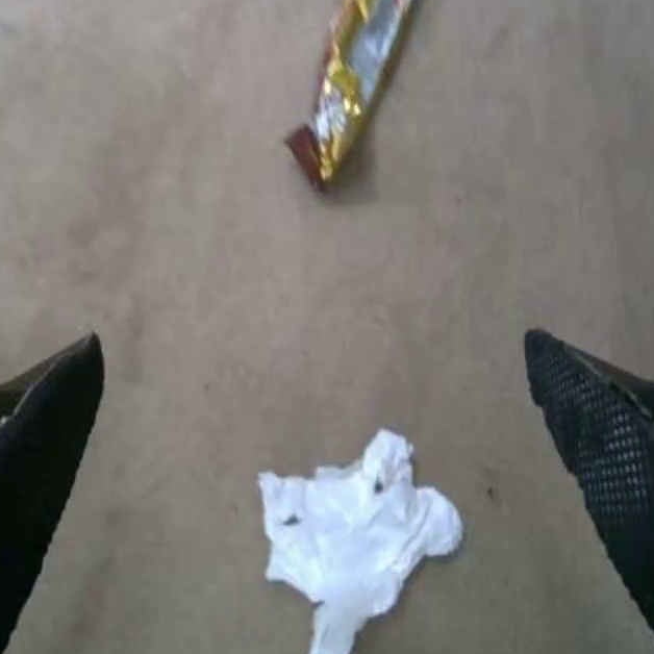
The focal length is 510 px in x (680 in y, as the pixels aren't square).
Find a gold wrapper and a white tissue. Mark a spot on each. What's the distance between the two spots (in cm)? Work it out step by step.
Gold wrapper: pixel (353, 73), depth ≈ 35.5 cm
White tissue: pixel (353, 531), depth ≈ 26.1 cm
Offset in the image plane ≈ 21.8 cm
Depth offset = 35.5 - 26.1 = 9.4 cm
Straight-line distance = sqrt(offset in the image plane^2 + depth offset^2) = sqrt(21.8^2 + 9.4^2) = 23.7 cm
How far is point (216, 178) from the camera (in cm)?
37.0
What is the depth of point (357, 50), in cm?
36.5
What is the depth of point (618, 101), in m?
0.36
